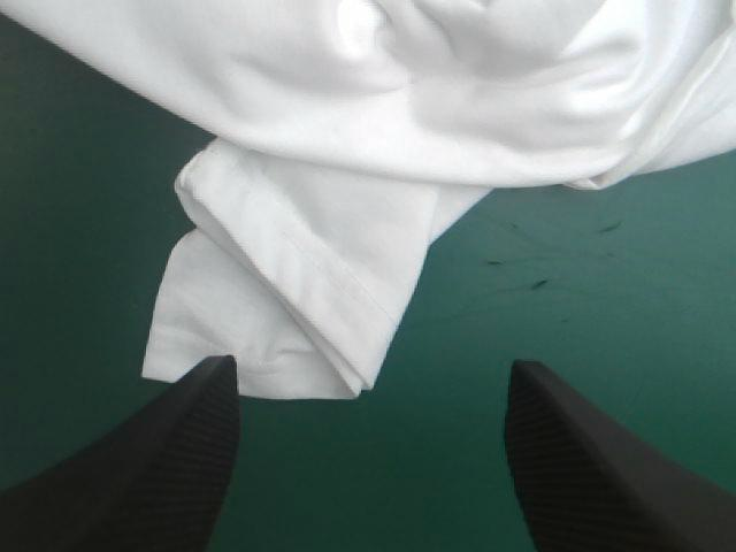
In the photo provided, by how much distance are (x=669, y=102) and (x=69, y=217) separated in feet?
0.686

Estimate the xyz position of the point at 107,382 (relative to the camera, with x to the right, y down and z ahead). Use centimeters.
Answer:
(-9.7, 4.9, 21.3)

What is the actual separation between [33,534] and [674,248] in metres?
0.217

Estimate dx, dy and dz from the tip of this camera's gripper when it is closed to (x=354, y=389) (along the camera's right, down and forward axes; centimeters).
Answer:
(-0.6, 1.8, 8.2)

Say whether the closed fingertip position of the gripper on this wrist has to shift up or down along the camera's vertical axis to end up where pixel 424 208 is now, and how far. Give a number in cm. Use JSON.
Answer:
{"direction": "up", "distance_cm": 4.7}

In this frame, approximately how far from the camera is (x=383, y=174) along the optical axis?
0.201 m

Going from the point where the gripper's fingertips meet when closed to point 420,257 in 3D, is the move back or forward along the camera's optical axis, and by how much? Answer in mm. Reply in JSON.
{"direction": "forward", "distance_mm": 81}

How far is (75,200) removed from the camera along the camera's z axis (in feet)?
0.659

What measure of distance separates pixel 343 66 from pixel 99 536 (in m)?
0.160

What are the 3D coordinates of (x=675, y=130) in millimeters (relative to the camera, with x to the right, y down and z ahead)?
(102, -39, 190)

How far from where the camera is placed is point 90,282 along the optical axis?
206 mm

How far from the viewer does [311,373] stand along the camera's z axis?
0.214 m

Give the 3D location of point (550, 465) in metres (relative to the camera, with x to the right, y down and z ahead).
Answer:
(0.031, 0.037, 0.098)

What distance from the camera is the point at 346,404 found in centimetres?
21.9

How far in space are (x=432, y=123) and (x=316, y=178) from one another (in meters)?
0.045

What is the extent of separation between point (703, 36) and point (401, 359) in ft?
0.508

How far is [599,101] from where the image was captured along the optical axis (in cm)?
18.0

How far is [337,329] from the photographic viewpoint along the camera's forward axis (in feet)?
0.664

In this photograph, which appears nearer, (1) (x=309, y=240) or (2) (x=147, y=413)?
(2) (x=147, y=413)

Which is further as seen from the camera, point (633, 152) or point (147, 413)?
point (633, 152)

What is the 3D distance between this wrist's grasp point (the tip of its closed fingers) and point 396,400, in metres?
0.102

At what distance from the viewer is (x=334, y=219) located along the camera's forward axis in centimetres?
20.2

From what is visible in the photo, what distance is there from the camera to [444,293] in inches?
8.42

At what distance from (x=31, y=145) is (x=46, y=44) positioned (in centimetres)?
3.4
